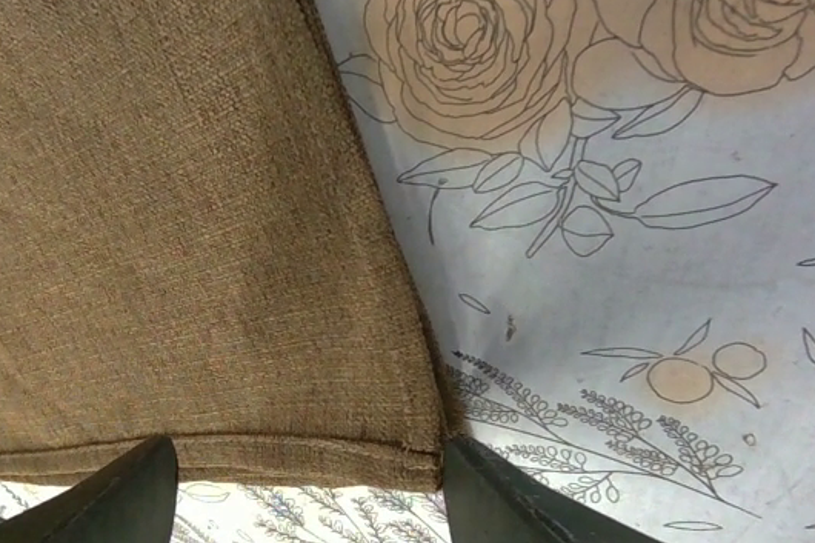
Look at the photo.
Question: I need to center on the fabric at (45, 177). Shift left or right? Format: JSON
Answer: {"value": "left"}

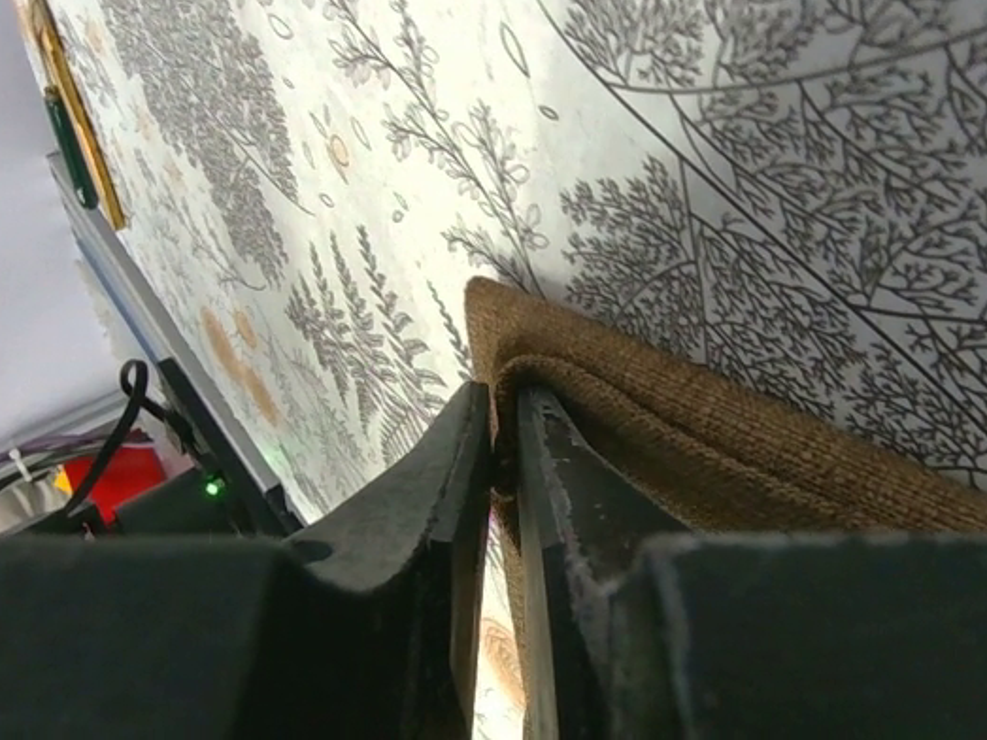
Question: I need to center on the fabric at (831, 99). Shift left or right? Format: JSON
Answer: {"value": "right"}

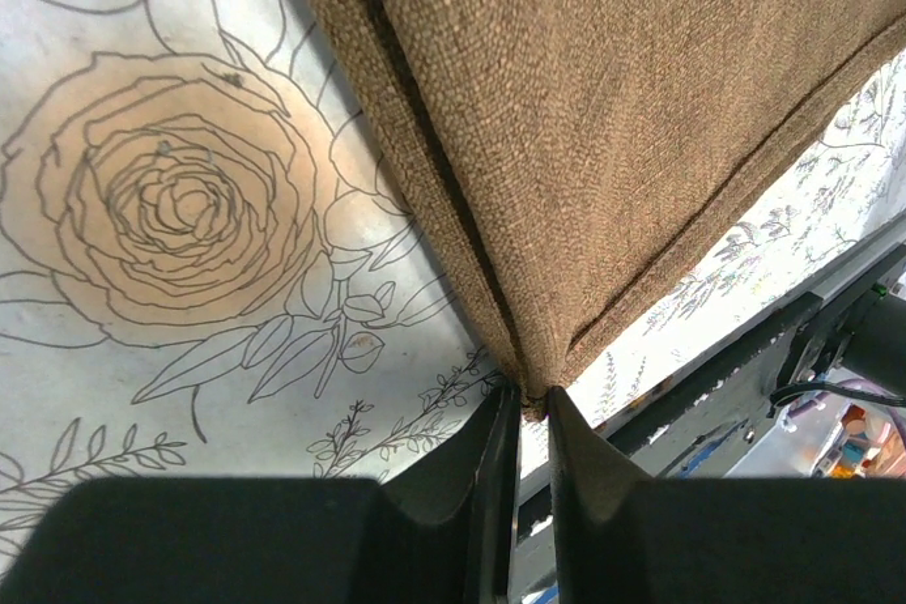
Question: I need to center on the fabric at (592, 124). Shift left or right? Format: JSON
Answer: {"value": "right"}

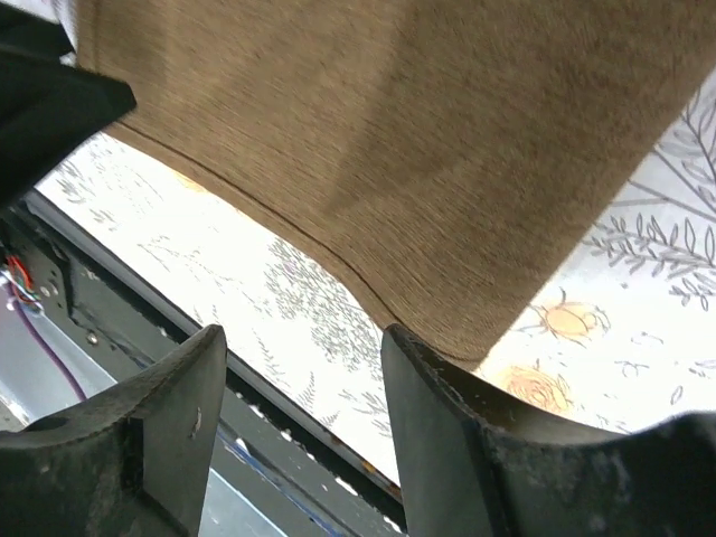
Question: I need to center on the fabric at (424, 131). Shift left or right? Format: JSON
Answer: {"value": "right"}

